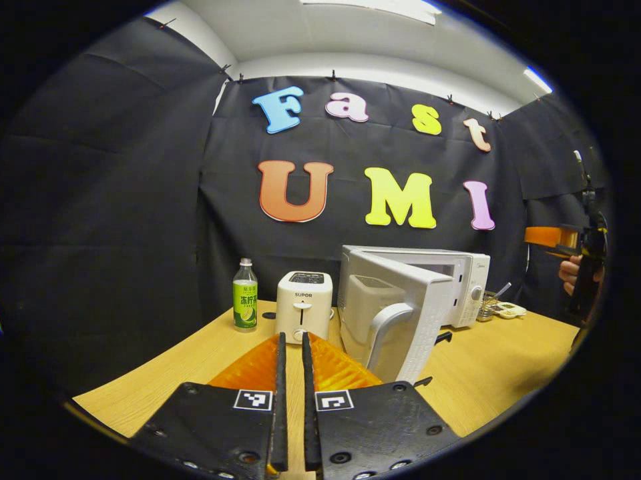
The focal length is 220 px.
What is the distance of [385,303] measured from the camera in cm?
22.6

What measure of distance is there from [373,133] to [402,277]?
37.19 inches

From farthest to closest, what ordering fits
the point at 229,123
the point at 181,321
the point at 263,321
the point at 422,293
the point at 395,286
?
1. the point at 229,123
2. the point at 181,321
3. the point at 263,321
4. the point at 395,286
5. the point at 422,293

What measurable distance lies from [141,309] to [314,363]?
2.284 ft

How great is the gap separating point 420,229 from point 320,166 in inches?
20.71

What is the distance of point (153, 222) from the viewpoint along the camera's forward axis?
52.1 centimetres

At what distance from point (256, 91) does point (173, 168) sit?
650 mm

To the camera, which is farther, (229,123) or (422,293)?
(229,123)

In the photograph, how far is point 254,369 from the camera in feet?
0.286

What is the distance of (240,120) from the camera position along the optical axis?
2.548 ft

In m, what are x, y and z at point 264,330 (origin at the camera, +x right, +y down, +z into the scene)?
(-0.132, 0.252, 0.467)

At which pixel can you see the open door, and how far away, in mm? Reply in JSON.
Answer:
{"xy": [403, 320], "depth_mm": 165}

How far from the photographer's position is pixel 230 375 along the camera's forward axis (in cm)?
7.8

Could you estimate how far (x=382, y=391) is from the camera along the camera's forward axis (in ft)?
0.204

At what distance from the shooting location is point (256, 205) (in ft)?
2.547

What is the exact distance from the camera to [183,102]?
1.719 ft

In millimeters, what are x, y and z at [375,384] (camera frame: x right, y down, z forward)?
(28, 76, 75)

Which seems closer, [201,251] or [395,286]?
[395,286]
